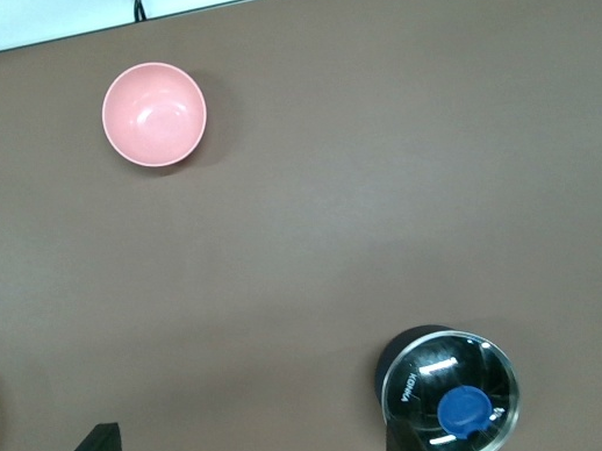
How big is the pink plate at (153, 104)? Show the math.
Actual size ≈ 13.7 cm
Edge pixels: (102, 114), (206, 114)
Size in the image = 206 - 102 = 104 px
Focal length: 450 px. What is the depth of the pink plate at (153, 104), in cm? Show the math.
Depth = focal length * actual size / size in the image = 450 * 13.7 / 104 = 59.3 cm
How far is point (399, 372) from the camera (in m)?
0.534
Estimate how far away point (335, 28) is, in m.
0.625
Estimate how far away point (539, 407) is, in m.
0.630
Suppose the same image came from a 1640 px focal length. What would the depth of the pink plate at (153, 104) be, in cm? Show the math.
Depth = focal length * actual size / size in the image = 1640 * 13.7 / 104 = 216.0 cm
